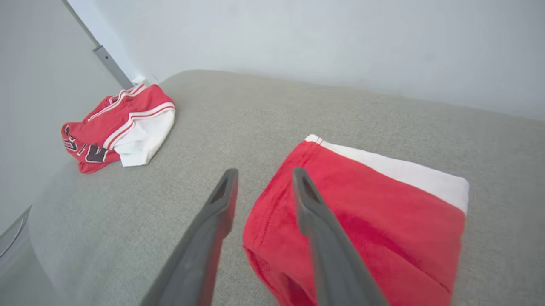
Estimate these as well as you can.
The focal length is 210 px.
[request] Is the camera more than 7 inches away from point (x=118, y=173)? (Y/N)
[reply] Y
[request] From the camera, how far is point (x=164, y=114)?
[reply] Roughly 15.0 inches from the viewpoint.
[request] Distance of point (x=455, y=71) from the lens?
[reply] Roughly 14.7 inches.
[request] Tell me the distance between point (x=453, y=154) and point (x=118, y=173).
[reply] approx 19.1 inches
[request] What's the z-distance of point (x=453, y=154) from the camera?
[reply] Estimated at 9.3 inches.
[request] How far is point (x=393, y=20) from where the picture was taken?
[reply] Somewhere near 14.4 inches.
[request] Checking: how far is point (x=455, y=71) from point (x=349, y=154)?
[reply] 12.5 inches or so.
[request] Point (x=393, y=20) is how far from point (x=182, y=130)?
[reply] Somewhere around 16.8 inches.
